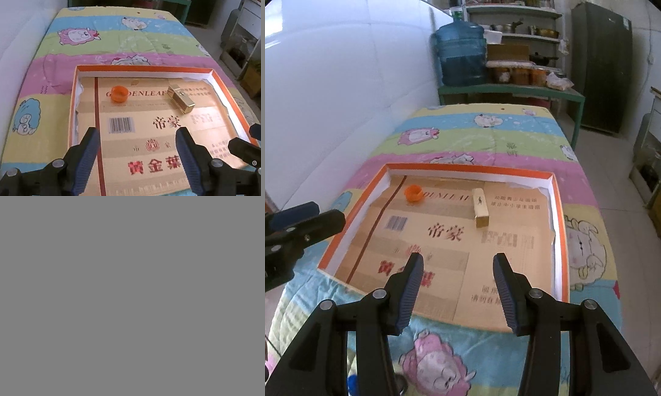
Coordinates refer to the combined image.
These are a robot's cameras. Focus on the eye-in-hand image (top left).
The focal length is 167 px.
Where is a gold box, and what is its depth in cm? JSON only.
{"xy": [181, 98], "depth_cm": 28.8}
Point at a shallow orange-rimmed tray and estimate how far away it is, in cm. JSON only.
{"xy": [140, 68], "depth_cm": 32.1}
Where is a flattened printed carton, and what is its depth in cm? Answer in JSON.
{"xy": [154, 128], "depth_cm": 25.5}
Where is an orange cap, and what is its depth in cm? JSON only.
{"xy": [119, 93], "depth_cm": 28.8}
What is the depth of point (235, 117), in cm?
28.6
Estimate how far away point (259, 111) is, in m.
1.084
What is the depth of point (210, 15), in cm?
209.5
